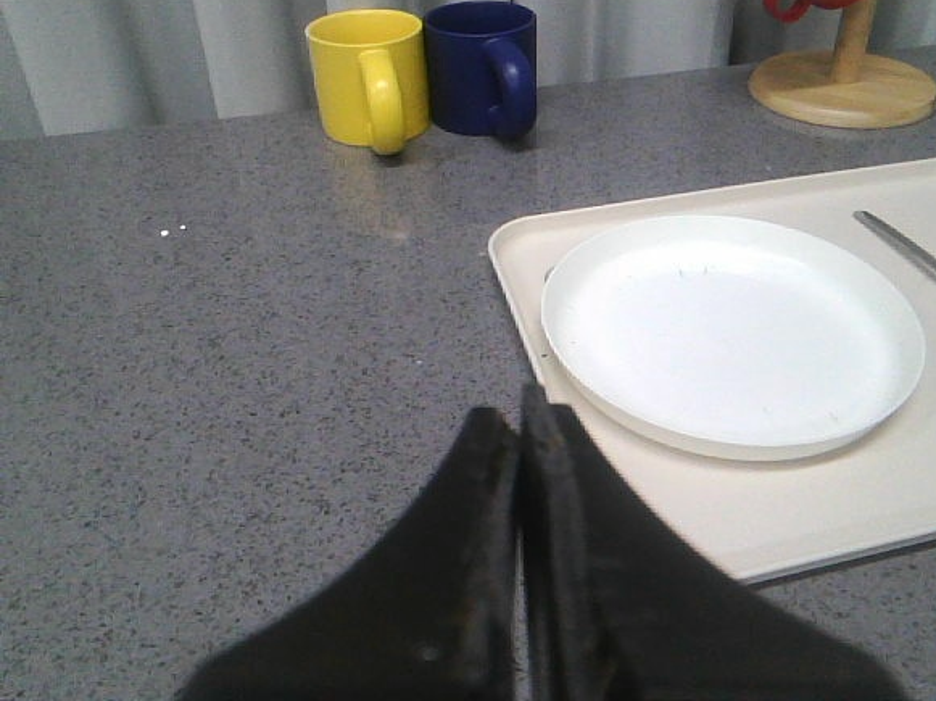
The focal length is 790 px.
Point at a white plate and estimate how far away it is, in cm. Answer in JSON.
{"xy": [728, 337], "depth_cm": 40.6}
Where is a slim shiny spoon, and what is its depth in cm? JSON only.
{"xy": [867, 218], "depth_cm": 49.8}
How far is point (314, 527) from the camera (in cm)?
32.1
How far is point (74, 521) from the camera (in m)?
0.33
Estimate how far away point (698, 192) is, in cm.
51.5
